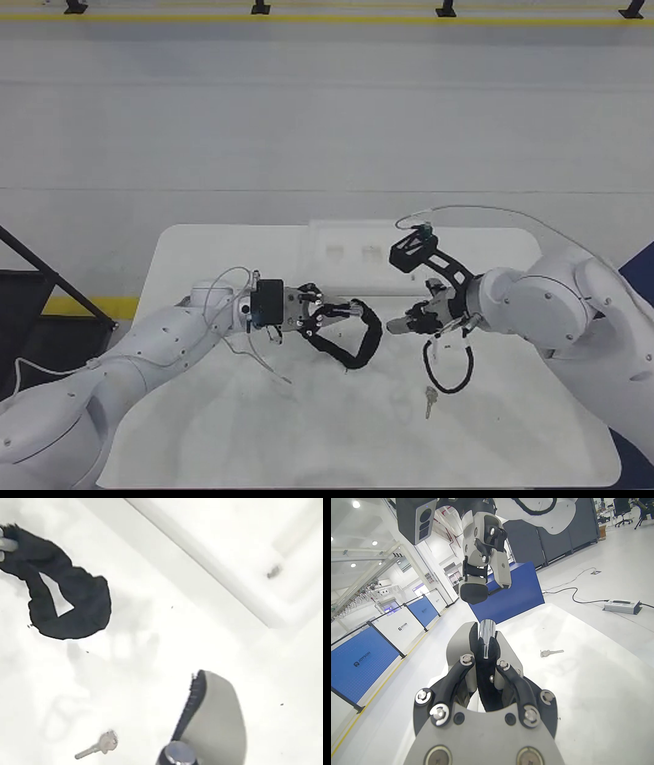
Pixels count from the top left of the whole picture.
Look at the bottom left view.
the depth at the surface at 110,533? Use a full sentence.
From the look of it, the surface at 110,533 is 36.4 centimeters from the camera.

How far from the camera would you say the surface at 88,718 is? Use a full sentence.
The z-distance from the camera to the surface at 88,718 is 36.3 centimeters.

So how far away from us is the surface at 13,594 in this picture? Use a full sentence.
Seen from the camera, the surface at 13,594 lies at a depth of 34.7 centimeters.

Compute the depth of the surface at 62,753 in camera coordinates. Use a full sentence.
Measured from the camera, the surface at 62,753 is 35.8 centimeters away.

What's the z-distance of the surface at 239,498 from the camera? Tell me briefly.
The surface at 239,498 sits 35.3 centimeters from the camera.

